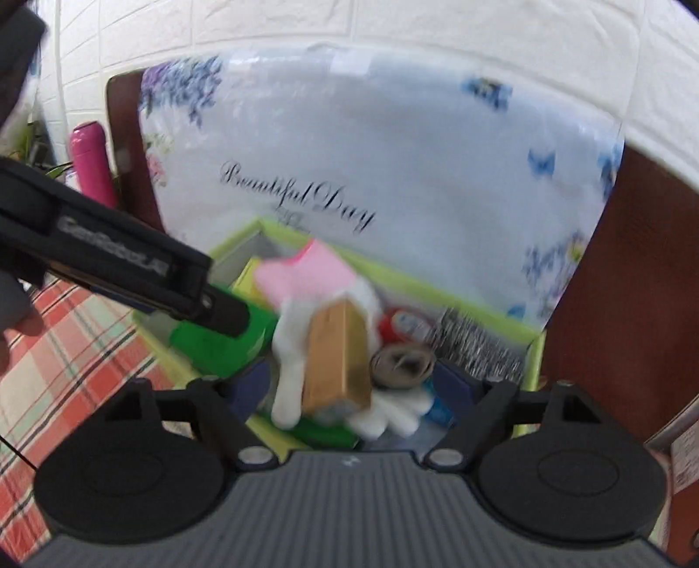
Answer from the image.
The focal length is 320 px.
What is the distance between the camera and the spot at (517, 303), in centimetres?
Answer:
About 21.9 centimetres.
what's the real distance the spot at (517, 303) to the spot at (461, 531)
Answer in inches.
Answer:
About 8.4 inches.
